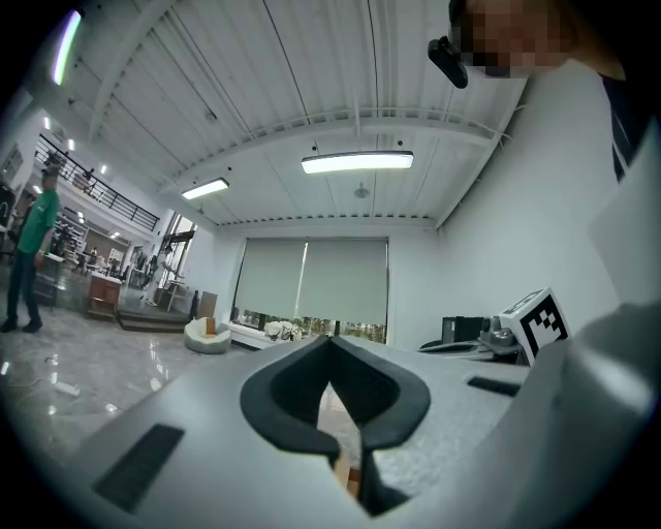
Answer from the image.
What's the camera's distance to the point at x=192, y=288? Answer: 354.9 cm
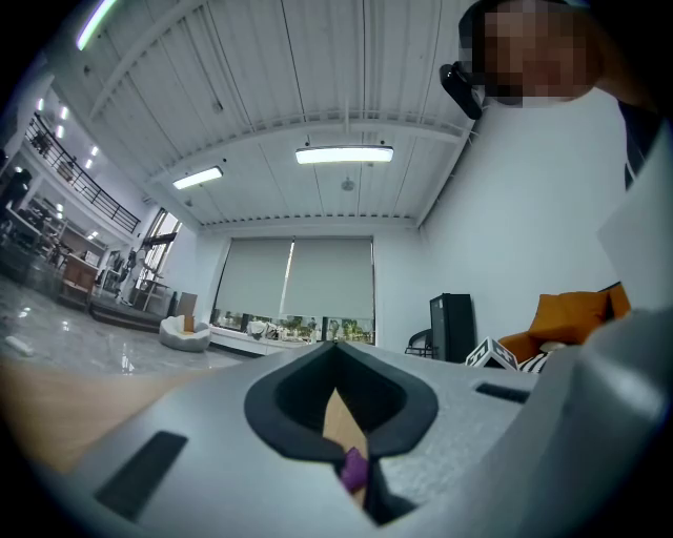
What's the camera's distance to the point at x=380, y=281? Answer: 296.0 cm
